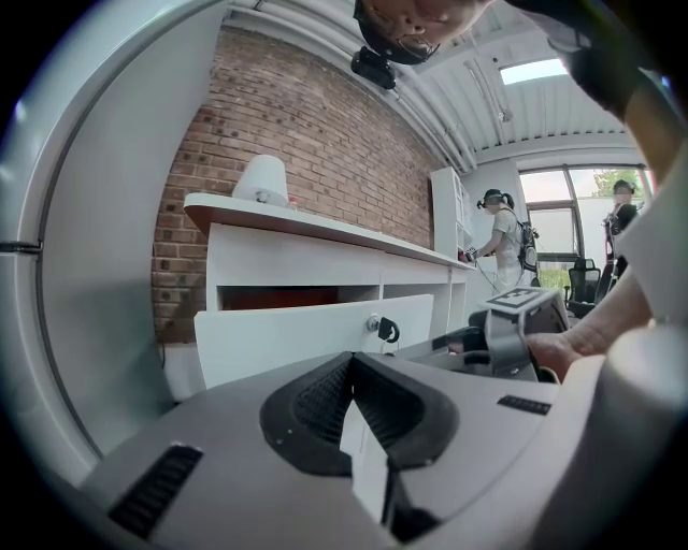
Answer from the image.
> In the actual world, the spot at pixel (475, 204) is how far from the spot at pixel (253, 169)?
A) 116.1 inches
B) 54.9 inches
A)
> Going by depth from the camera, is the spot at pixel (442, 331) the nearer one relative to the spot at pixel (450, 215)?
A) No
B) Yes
B)
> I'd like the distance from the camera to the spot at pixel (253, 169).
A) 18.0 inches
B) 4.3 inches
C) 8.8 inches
A)
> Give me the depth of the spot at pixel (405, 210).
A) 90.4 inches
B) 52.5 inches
B)
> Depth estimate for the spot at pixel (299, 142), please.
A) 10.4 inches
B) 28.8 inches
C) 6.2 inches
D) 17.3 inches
B)
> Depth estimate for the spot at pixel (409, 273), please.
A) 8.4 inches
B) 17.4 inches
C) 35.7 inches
B)
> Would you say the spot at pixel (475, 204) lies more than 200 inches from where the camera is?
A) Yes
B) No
B)
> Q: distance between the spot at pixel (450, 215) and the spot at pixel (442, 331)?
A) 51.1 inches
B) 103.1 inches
A)
